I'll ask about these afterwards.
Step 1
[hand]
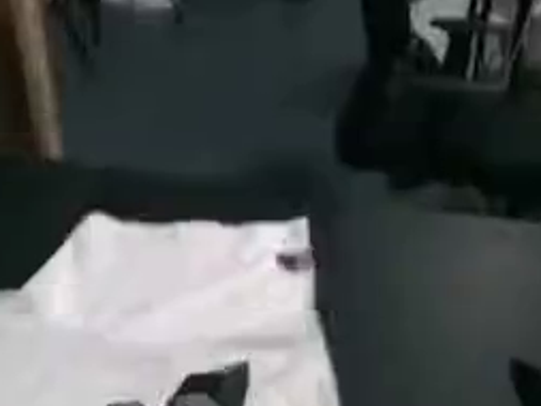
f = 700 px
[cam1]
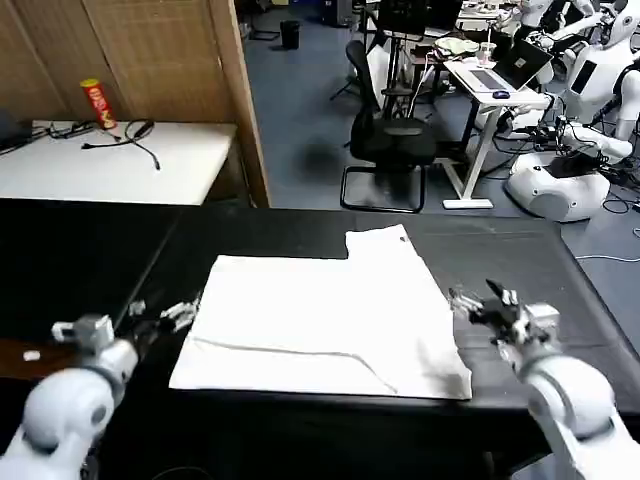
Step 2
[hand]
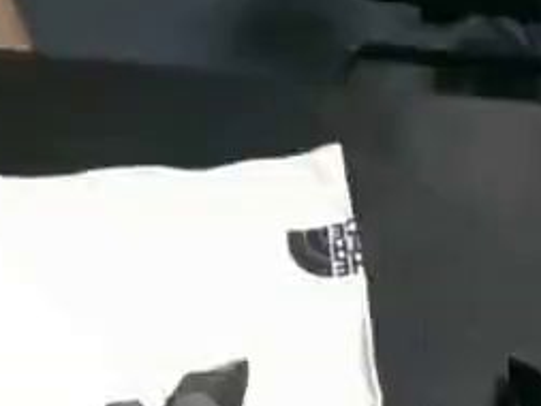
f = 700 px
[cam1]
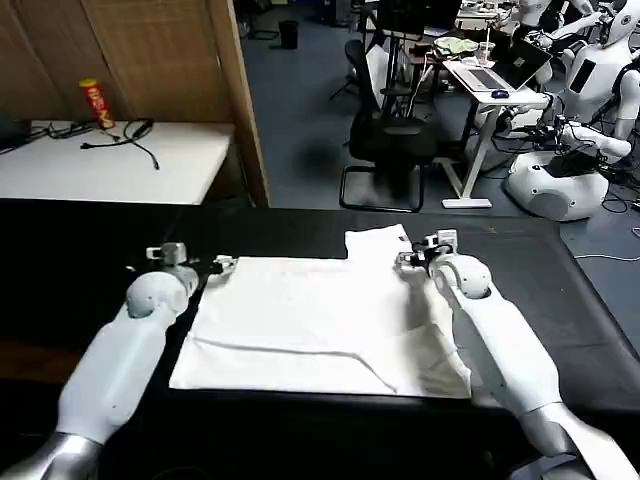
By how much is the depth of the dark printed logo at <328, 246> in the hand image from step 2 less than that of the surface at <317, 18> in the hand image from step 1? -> 448.4cm.
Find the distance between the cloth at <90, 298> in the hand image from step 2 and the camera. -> 25.4cm.
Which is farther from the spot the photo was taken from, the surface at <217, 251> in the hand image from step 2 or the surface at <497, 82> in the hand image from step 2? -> The surface at <497, 82> in the hand image from step 2.
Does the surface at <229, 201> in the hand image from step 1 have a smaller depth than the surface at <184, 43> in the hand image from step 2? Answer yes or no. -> Yes.
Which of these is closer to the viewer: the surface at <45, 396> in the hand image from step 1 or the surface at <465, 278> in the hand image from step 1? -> The surface at <45, 396> in the hand image from step 1.
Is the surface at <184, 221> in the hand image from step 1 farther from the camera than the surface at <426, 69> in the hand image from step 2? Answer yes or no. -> No.
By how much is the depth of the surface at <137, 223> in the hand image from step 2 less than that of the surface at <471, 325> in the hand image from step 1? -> 18.0cm.
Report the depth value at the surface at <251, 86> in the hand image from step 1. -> 353.1cm.
